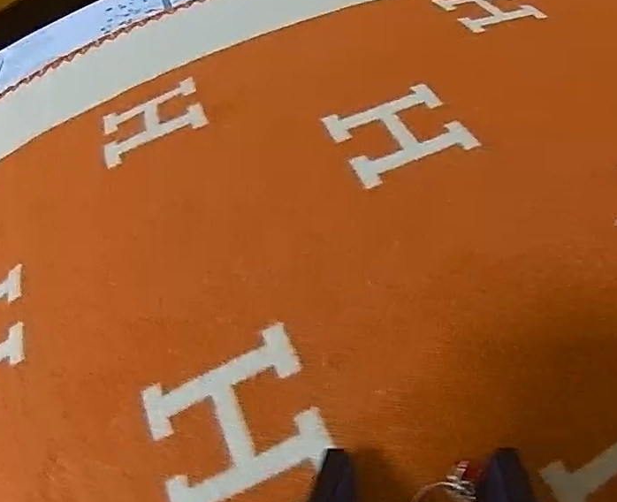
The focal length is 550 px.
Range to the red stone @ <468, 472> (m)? around 0.117 metres
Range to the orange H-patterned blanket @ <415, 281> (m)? around 0.153 metres
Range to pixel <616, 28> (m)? around 0.232 metres
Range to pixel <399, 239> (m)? around 0.164 metres
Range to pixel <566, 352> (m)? around 0.131 metres
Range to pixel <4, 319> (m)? around 0.175 metres
